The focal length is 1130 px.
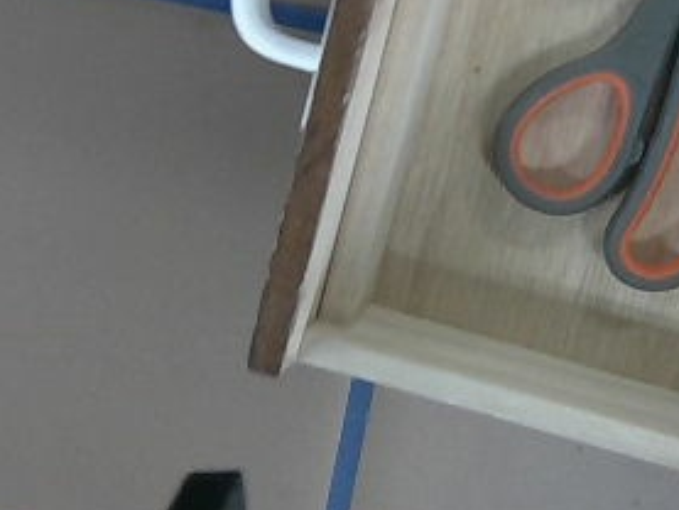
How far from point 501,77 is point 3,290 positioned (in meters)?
0.249

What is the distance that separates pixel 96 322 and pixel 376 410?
0.397 ft

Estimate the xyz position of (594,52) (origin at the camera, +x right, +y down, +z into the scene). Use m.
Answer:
(0.075, -0.059, 0.325)

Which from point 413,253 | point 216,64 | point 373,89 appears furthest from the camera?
point 216,64

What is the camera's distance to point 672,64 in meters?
0.319

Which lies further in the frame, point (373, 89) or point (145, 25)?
point (145, 25)

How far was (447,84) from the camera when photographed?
1.124ft

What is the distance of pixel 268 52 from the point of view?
1.047 feet

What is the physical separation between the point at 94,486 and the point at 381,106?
25.2 centimetres

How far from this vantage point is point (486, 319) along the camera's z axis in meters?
0.353

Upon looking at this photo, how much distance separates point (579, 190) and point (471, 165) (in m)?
0.034

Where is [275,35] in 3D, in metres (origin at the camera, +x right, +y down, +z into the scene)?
(-0.018, -0.062, 0.319)

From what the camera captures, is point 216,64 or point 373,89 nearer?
point 373,89

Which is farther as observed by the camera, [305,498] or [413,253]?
[305,498]

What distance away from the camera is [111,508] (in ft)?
1.641

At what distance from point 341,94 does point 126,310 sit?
0.754 ft

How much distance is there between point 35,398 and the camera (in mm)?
496

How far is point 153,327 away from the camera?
1.595 ft

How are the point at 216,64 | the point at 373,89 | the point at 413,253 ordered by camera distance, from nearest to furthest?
1. the point at 373,89
2. the point at 413,253
3. the point at 216,64

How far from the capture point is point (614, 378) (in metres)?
0.349

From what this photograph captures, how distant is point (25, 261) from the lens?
487 mm

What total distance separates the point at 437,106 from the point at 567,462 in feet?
0.654

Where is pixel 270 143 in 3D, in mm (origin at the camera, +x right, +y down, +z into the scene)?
(-28, -46, 470)
